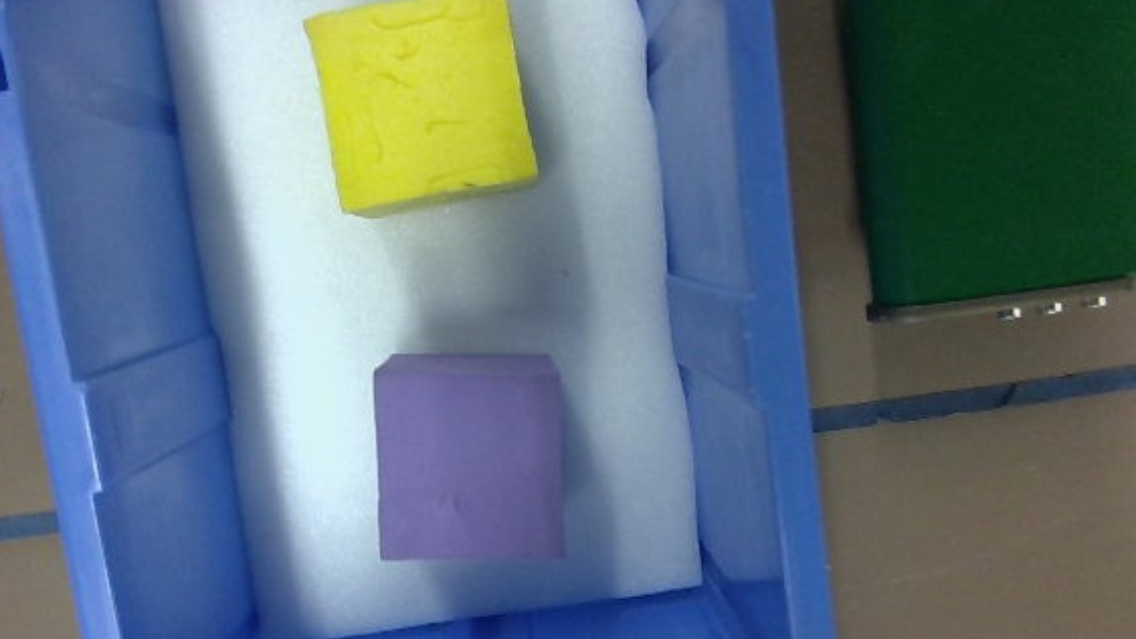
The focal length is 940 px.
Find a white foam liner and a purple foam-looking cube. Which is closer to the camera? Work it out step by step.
White foam liner: pixel (290, 324), depth ≈ 34.6 cm
Purple foam-looking cube: pixel (471, 455), depth ≈ 28.9 cm
Depths: 28.9 < 34.6
Answer: purple foam-looking cube
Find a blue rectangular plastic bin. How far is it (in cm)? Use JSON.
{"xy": [732, 486], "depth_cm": 29.1}
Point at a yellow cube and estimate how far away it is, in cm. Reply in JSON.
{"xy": [423, 92], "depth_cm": 27.7}
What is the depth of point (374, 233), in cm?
34.3
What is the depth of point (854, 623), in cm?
38.8
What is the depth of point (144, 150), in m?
0.310
